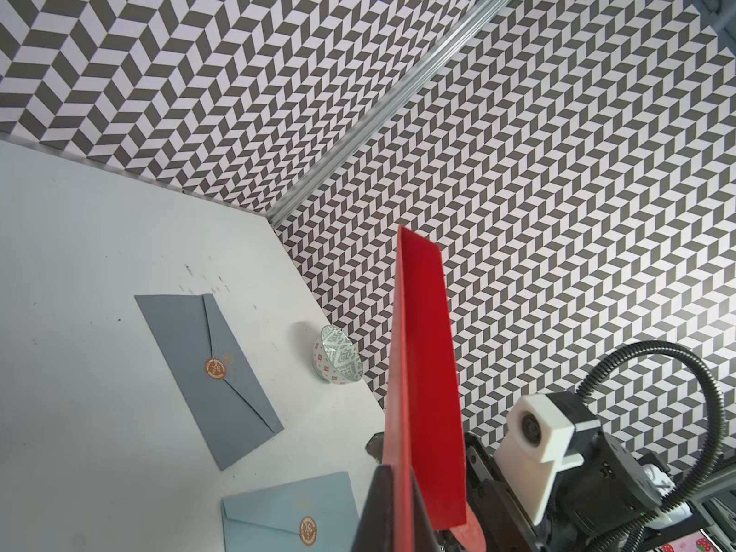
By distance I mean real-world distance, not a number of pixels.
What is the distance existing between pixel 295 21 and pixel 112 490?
579 millimetres

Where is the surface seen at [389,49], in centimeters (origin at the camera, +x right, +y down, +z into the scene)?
(4.6, -41.7, 63.9)

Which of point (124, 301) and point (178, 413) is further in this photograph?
point (124, 301)

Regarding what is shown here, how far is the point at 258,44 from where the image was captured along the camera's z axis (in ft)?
1.559

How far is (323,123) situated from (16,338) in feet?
1.932

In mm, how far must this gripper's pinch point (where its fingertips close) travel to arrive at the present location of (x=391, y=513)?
25

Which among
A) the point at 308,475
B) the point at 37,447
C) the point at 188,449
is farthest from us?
the point at 308,475

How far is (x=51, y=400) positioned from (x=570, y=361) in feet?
2.690

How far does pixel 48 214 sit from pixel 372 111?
0.612 meters

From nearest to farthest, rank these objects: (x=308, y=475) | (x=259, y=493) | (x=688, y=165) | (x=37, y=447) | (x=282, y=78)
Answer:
(x=37, y=447) < (x=259, y=493) < (x=308, y=475) < (x=282, y=78) < (x=688, y=165)

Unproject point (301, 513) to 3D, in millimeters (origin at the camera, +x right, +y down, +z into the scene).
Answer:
(-86, 289, 385)

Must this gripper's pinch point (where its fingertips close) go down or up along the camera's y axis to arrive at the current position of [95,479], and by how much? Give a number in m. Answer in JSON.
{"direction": "down", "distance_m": 0.104}

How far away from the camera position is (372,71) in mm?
659

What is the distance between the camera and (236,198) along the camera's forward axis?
711mm

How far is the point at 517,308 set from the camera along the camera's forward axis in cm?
68.5

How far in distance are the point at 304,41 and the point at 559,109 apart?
518 millimetres

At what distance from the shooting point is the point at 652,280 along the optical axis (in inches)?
24.10

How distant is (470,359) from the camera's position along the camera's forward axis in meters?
0.717

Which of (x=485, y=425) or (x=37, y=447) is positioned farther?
(x=485, y=425)

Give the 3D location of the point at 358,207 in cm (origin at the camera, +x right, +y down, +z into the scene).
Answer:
(-2.1, -15.9, 79.2)

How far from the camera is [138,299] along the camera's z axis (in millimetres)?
392

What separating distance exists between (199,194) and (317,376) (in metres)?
0.410

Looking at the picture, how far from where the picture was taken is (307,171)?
78.7cm

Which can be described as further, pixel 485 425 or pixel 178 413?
pixel 485 425

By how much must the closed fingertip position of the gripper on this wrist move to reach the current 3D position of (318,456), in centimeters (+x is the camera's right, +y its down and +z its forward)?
(-8.0, 20.8, 37.6)

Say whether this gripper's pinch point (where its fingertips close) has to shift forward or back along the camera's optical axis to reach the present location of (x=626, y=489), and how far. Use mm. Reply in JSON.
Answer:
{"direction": "forward", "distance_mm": 110}

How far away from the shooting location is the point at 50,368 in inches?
11.07
